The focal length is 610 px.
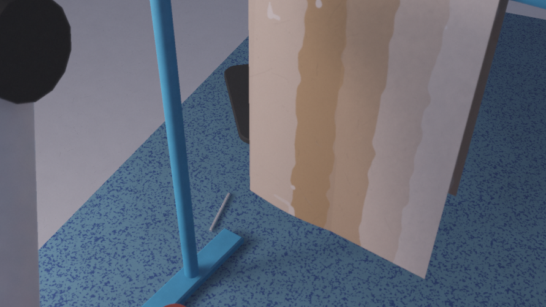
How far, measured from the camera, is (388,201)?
441 millimetres

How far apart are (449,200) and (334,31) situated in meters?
0.50

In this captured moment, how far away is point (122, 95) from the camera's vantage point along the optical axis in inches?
85.92

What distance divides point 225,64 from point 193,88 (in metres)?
1.15

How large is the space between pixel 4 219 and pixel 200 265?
38.8cm

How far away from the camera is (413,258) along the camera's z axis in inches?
17.93

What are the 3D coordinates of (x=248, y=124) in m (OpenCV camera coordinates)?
(-0.038, -0.045, 0.938)

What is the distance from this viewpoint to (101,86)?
2.22 meters

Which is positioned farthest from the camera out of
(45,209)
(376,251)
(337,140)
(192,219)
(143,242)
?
(45,209)

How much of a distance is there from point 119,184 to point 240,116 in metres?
0.22

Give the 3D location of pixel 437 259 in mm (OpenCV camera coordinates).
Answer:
(200, 129, 744)

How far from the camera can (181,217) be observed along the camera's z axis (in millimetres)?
640

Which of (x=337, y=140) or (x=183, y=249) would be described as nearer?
(x=337, y=140)

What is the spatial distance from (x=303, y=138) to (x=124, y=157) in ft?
5.05

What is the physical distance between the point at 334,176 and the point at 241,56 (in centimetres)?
69.1

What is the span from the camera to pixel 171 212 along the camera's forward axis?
803 mm

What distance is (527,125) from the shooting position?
0.96m

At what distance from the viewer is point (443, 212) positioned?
31.75 inches

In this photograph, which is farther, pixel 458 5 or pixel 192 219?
pixel 192 219

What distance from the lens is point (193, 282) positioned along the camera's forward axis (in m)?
0.70

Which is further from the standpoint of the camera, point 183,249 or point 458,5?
point 183,249

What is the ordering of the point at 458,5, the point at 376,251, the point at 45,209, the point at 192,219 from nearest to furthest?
the point at 458,5 < the point at 376,251 < the point at 192,219 < the point at 45,209

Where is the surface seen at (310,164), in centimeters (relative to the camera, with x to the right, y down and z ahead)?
(2.9, 0.8, 46.8)
